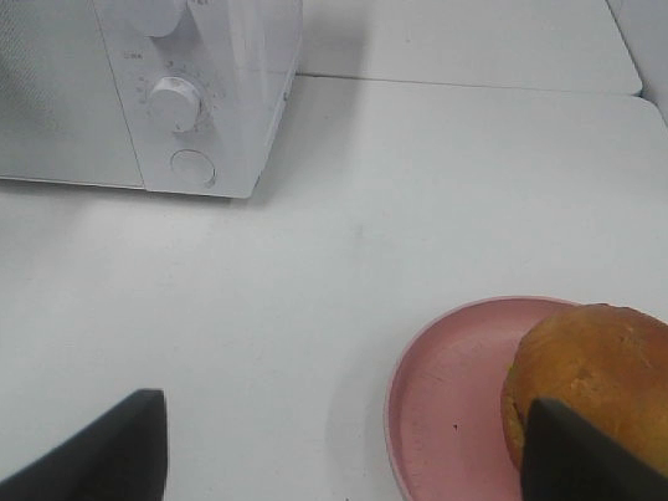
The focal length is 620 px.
Looking at this frame, how far are the fingertips from the pink plate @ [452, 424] in mm? About 286 mm.
Estimate how far from the lens the burger is. Measure in mm. About 299 mm.
Is the burger located on the left relative to the gripper in this image? No.
